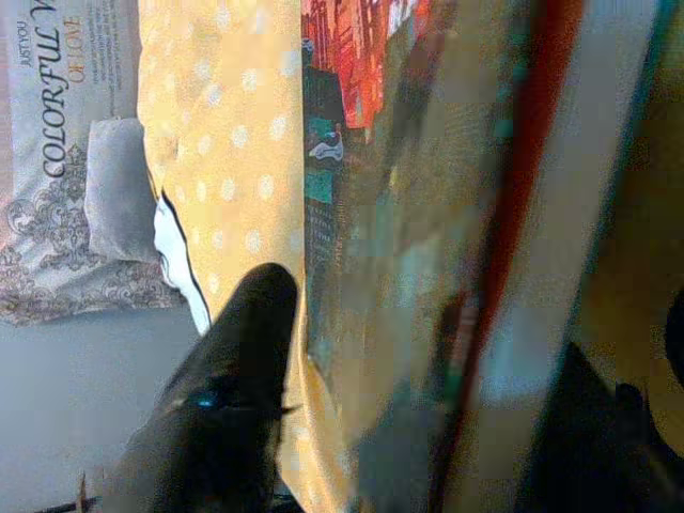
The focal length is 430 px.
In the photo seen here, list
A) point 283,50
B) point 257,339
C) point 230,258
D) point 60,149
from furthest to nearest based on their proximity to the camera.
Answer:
1. point 60,149
2. point 230,258
3. point 283,50
4. point 257,339

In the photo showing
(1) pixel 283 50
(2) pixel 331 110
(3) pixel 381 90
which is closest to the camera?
(3) pixel 381 90

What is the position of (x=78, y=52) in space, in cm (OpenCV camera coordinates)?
(-49.3, -37.6, 80.6)

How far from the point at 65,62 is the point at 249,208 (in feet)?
2.787

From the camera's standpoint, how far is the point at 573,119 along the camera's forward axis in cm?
7.0

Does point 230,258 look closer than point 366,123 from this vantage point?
No

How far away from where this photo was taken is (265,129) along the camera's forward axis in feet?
0.561

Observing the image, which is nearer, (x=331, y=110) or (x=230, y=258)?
(x=331, y=110)

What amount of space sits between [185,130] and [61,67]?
30.92 inches

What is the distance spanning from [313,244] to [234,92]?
0.262 feet

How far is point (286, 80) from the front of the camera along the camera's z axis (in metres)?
0.159

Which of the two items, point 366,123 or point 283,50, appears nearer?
point 366,123

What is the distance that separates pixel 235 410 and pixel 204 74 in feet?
0.605

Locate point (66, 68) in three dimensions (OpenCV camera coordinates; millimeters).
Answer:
(-513, -345, 803)

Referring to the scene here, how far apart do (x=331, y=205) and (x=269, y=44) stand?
76 millimetres

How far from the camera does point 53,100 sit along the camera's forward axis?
80.5cm

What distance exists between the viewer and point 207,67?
202 millimetres

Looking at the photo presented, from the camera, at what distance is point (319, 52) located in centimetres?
13.2

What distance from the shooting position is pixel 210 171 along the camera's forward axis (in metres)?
0.198

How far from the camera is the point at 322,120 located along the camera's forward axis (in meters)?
0.136

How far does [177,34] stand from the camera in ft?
0.737

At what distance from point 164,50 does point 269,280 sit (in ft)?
0.678

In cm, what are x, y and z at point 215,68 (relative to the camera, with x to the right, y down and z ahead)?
(-5.8, -8.5, 19.7)
